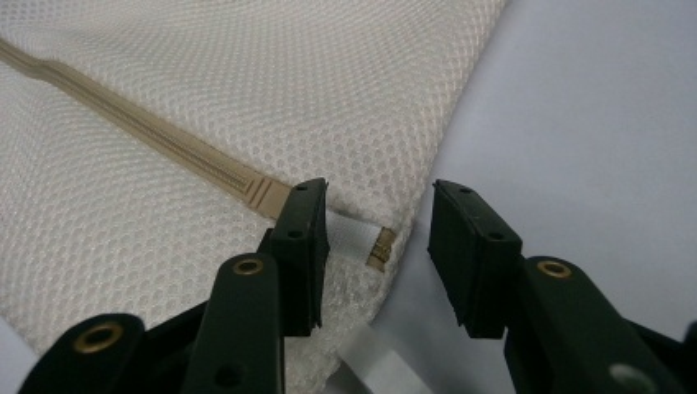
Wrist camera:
Depth comparison between the point at 472,18 and the point at 365,153: which is farther? -> The point at 472,18
Is the point at 260,76 more remote from the camera than the point at 129,307? -> Yes
The point at 145,174 and the point at 472,18: distance? -> Around 15.9 cm
What's the depth to the point at 145,174? -> Around 13.6 cm
